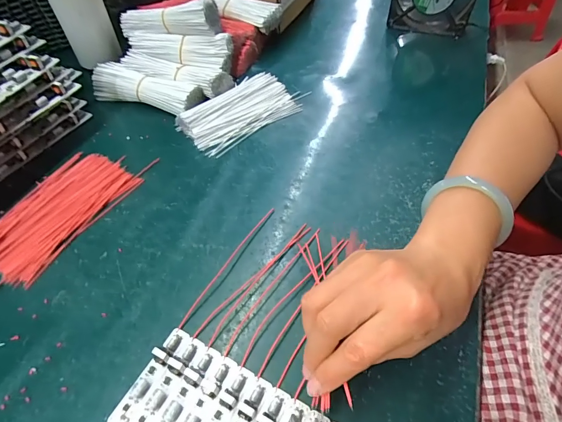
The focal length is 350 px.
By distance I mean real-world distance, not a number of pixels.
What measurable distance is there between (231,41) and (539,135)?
373 mm

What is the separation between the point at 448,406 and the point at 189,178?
0.31 metres

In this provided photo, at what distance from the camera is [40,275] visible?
306mm

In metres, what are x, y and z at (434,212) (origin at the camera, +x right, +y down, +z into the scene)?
(0.128, 0.001, 0.288)

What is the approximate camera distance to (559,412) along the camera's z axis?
0.799 ft

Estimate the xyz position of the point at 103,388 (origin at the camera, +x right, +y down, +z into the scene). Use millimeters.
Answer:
(-127, 127, 248)

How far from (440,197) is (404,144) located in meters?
0.13

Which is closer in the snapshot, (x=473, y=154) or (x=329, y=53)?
(x=473, y=154)

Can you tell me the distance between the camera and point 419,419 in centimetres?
23.4

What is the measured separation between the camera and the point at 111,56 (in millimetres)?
501

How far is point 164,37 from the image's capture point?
1.532ft

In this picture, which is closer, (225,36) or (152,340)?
(152,340)

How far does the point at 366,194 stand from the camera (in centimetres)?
36.1

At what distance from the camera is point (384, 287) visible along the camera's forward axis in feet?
0.67

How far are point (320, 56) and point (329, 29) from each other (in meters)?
0.08

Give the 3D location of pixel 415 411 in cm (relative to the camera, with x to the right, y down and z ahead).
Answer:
(9.2, 13.7, 23.7)

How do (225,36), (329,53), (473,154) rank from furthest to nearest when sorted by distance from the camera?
(329,53)
(225,36)
(473,154)

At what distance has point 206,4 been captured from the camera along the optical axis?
438 mm

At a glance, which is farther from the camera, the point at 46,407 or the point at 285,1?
the point at 285,1

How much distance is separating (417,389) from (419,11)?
1.792ft

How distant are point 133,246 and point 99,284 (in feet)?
0.14

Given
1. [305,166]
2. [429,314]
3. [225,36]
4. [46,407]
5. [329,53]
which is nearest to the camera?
[429,314]

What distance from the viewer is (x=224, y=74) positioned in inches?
18.10
